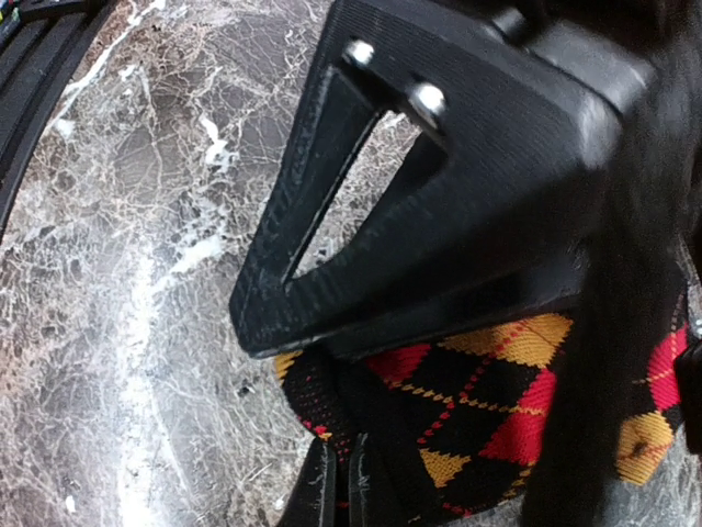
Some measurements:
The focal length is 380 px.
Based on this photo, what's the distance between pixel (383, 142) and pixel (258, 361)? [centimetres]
10.0
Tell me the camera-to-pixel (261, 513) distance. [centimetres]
8.7
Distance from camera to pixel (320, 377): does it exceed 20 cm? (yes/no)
No
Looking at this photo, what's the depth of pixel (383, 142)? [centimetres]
15.1
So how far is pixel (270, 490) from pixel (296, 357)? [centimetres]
4.0
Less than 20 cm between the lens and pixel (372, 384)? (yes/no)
Yes
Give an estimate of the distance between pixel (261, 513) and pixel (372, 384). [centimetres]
4.9
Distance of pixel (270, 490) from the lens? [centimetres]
9.1
